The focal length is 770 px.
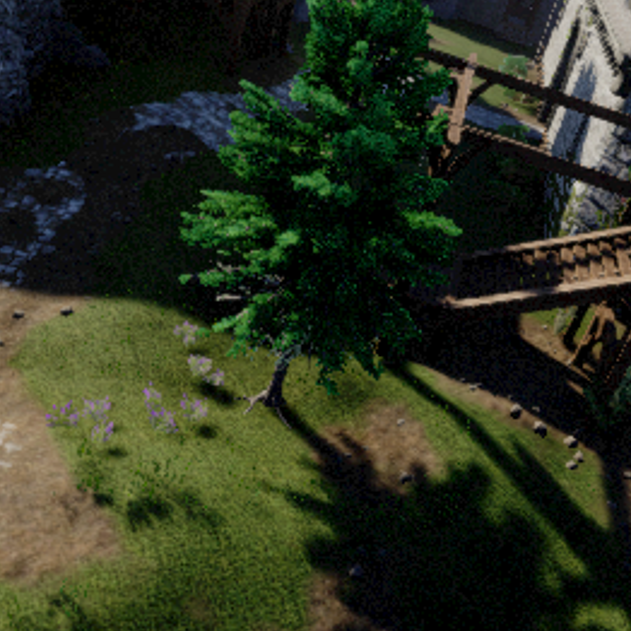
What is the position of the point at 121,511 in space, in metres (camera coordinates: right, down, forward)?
(-3.61, 3.82, 15.24)

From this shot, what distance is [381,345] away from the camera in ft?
67.9

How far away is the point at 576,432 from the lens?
19.9 meters

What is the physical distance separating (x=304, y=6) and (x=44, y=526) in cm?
4205

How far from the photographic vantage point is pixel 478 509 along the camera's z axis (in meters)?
17.1

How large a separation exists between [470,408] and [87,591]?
33.3 ft

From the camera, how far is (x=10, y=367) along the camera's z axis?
19090 millimetres

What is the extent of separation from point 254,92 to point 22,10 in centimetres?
1495

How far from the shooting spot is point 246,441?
1797 cm

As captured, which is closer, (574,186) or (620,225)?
(620,225)

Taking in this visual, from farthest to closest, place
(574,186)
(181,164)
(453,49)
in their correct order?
(453,49) → (574,186) → (181,164)

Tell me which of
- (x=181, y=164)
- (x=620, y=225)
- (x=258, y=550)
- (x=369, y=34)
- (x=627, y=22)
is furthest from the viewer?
(x=627, y=22)

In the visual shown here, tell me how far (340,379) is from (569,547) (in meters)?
7.00

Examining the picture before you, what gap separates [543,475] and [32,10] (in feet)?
70.0

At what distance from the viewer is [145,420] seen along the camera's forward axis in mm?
18035

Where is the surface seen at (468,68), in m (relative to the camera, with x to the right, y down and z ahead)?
(4.39, -6.80, 21.56)

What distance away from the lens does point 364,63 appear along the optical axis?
1277cm

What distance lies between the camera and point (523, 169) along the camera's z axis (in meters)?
37.4

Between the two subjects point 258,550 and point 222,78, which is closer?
point 258,550

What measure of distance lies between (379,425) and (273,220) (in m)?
6.26

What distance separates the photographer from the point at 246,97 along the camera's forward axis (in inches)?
543

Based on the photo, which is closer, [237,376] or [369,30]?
[369,30]

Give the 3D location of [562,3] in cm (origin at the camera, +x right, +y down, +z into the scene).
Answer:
(1786, -2205, 5457)
